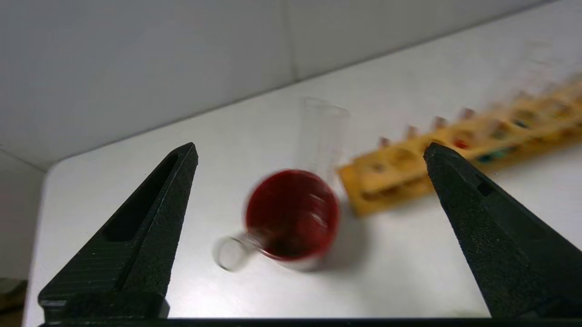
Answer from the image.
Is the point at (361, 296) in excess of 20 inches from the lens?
Nope

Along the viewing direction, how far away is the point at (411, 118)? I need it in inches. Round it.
15 inches

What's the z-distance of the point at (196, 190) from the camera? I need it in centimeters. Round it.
38 centimeters

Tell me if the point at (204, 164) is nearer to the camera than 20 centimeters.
Nope

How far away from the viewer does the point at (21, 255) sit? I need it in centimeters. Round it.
68 centimeters

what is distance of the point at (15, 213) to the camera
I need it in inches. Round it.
21 inches

